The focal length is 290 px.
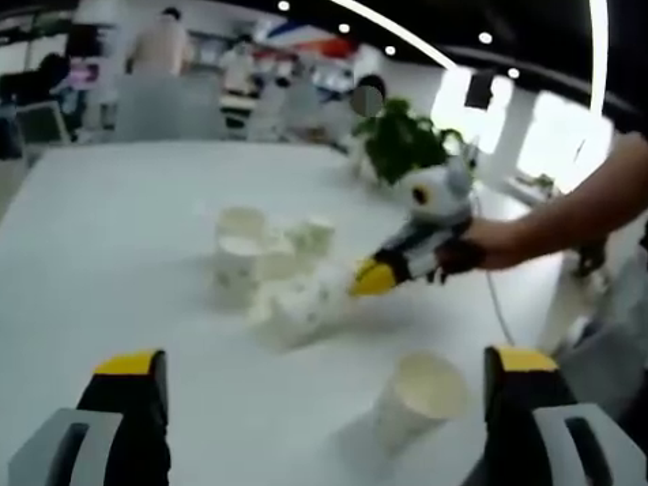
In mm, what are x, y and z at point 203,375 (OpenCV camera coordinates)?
(-119, 134, 251)

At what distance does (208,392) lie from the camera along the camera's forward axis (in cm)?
23.6

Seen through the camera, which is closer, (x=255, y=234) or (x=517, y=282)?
(x=255, y=234)

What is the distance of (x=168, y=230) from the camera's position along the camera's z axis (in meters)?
0.450

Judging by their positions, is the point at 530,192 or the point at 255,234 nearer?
the point at 255,234

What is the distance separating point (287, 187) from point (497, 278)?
58.8 cm

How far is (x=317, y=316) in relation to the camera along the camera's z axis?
30.4cm

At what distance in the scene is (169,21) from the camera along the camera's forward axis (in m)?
1.623

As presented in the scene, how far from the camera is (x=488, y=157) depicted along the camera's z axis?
4.642m

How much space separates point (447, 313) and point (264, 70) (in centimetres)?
544.1

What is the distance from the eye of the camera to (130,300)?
29.8 centimetres

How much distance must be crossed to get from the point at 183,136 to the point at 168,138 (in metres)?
0.063

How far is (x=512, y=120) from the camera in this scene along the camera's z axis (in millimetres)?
4154

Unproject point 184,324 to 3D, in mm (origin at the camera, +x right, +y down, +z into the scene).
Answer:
(-160, 96, 298)

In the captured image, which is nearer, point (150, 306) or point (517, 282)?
point (150, 306)

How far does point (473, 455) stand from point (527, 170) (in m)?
5.378

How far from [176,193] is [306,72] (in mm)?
3901

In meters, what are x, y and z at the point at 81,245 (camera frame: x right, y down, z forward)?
(-0.386, 0.010, 0.342)

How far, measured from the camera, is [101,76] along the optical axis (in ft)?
6.210

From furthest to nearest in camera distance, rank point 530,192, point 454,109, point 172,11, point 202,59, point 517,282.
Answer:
1. point 454,109
2. point 202,59
3. point 530,192
4. point 172,11
5. point 517,282

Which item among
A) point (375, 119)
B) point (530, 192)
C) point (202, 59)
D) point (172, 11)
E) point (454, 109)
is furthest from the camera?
point (454, 109)

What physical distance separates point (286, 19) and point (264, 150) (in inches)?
197.47

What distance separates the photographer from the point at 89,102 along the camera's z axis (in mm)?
1950
